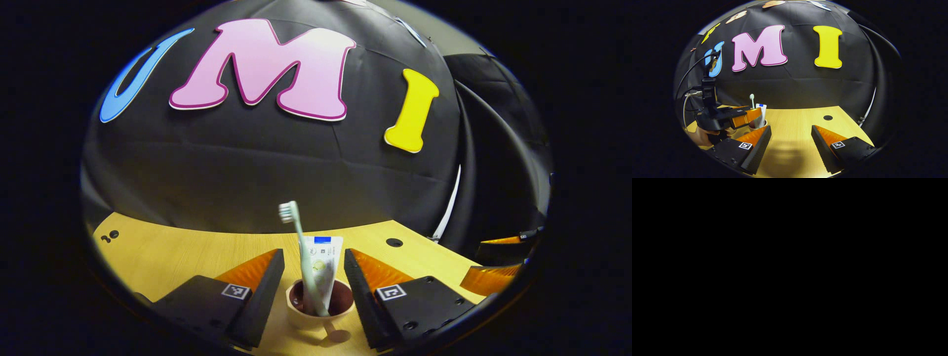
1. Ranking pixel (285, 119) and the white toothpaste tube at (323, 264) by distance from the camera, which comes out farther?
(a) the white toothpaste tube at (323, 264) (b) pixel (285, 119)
(b) pixel (285, 119)
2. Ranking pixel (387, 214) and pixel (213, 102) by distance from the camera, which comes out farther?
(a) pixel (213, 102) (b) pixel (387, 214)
(b) pixel (387, 214)
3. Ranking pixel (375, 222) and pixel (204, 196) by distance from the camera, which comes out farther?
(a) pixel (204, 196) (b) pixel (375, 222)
(b) pixel (375, 222)
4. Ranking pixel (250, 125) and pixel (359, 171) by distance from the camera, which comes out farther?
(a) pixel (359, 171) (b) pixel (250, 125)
(a) pixel (359, 171)
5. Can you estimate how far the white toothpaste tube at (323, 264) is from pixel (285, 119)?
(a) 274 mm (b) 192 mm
(a) 274 mm
